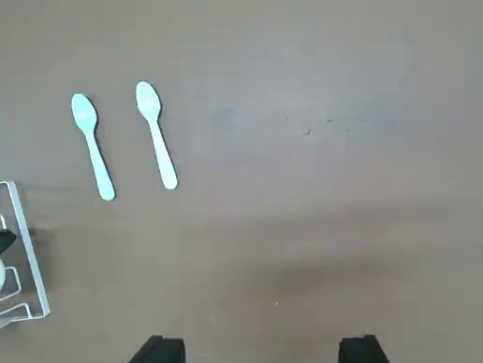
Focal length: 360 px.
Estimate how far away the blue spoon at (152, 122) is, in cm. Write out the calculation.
Physical size ≈ 15.8 cm
Edge pixels: (144, 82), (167, 189)
Size in pixels = √((167 - 144)² + (189 - 82)²) = 109 px
Distance = focal length × physical size / size in pixels = 360 × 15.8 / 109 = 52.2 cm
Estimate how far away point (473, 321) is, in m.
0.586
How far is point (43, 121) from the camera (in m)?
0.542
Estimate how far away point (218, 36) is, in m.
0.509
